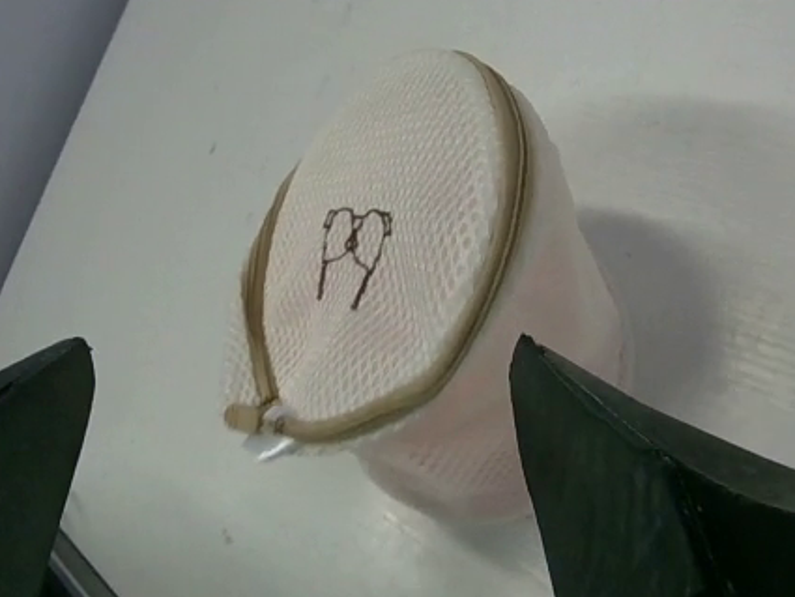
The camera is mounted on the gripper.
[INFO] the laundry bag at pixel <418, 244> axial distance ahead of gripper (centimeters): 8
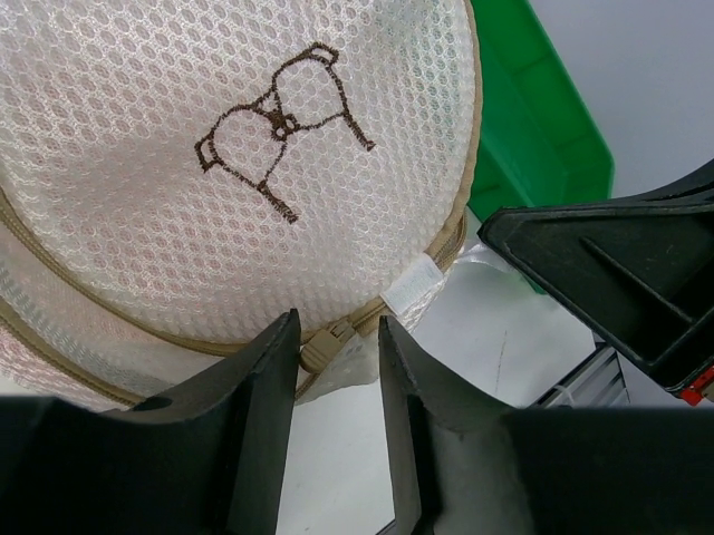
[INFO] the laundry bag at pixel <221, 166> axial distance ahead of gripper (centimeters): 3
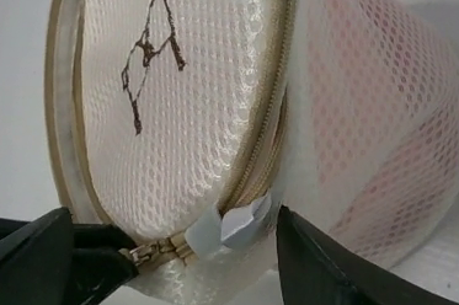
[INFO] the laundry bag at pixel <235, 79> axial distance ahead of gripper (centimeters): 2
